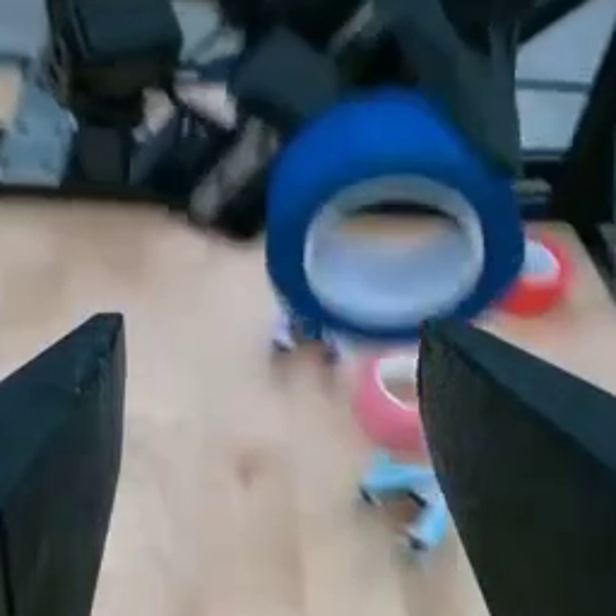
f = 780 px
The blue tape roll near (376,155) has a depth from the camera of 6.7 in.
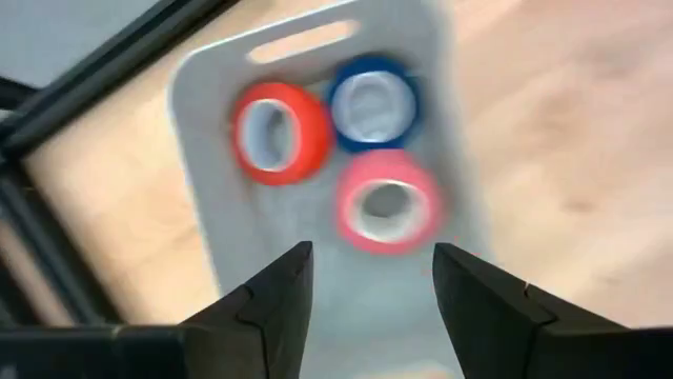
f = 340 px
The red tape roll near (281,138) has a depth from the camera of 9.1 in.
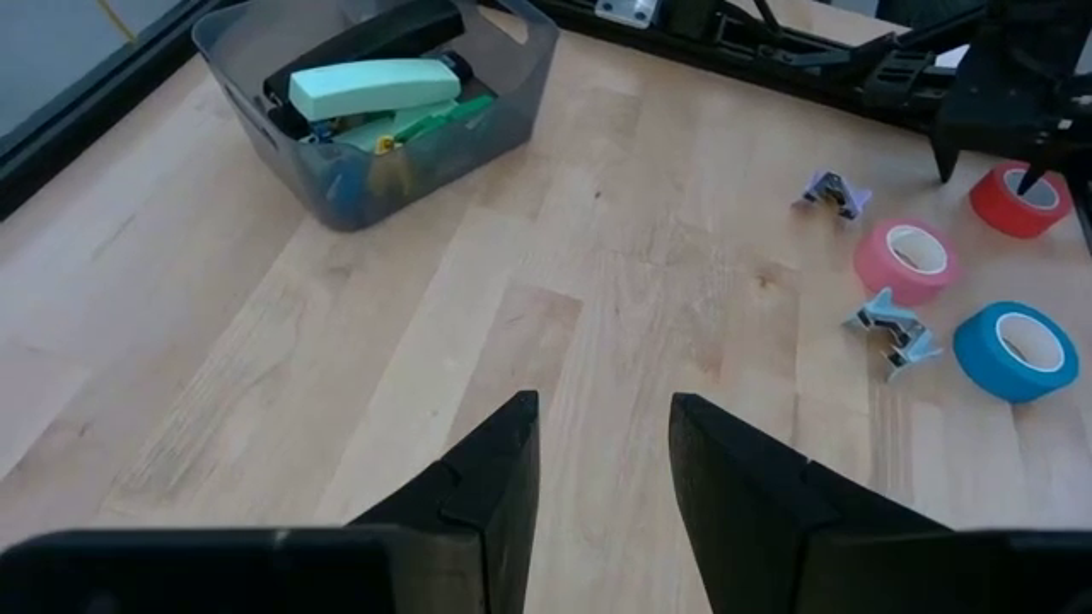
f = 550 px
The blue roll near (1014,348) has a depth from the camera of 13.5 in.
